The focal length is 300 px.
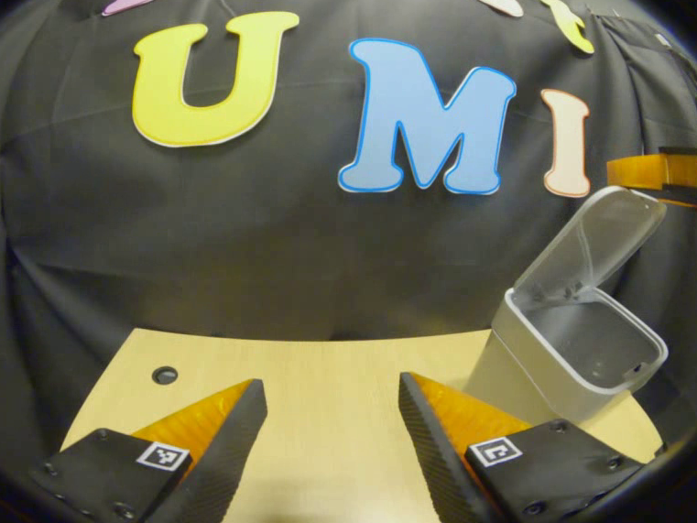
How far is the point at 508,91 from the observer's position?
1.453 feet

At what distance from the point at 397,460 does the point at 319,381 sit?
10.25 inches

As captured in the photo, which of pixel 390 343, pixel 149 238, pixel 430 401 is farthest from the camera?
pixel 390 343

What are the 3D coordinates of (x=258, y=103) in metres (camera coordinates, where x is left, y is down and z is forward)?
(0.147, -0.300, 0.408)

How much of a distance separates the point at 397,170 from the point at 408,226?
0.406 feet

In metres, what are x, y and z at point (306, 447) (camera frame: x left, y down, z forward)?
(0.066, 0.372, 0.416)

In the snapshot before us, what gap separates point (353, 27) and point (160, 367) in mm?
906

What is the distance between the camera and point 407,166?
496 mm

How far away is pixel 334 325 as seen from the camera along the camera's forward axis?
642 millimetres

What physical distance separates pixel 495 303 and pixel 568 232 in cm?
45.3

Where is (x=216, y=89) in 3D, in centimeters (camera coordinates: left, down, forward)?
(22.2, -33.4, 38.5)

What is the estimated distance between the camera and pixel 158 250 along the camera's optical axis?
510 mm

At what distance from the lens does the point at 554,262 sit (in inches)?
11.45

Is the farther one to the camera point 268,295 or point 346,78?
point 268,295

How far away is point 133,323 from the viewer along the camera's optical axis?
0.589 metres

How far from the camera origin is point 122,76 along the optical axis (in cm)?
32.6

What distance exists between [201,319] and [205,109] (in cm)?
50.1

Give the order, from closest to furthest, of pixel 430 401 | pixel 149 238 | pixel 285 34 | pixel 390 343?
pixel 430 401
pixel 285 34
pixel 149 238
pixel 390 343

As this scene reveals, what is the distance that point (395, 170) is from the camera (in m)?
0.496

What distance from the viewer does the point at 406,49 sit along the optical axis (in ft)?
1.289

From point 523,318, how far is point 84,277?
2.881ft

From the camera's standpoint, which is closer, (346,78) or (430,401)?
(430,401)

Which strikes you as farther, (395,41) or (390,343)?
(390,343)
